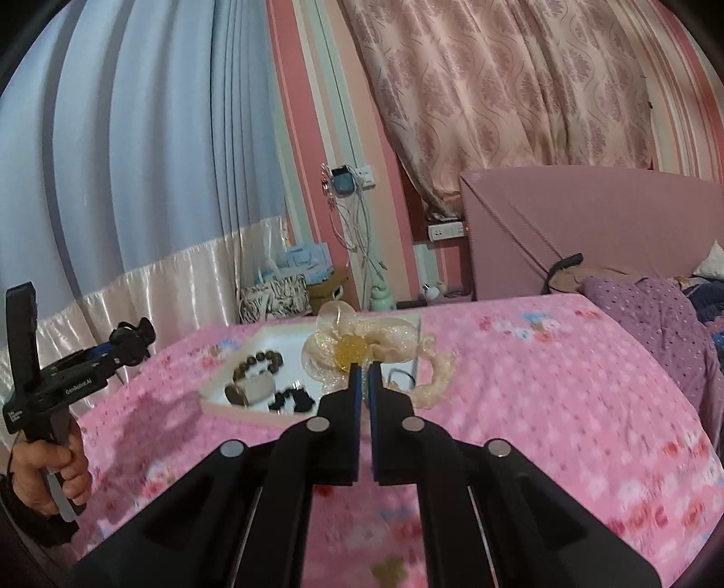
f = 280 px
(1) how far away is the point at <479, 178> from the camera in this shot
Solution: roughly 925 millimeters
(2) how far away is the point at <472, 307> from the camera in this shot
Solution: roughly 509 millimeters
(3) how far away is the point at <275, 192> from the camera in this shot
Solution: roughly 1179 millimeters
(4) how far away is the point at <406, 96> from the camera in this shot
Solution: roughly 870 millimeters
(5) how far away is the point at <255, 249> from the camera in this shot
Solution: roughly 1071 millimeters
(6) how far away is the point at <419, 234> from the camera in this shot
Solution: roughly 1132 millimeters
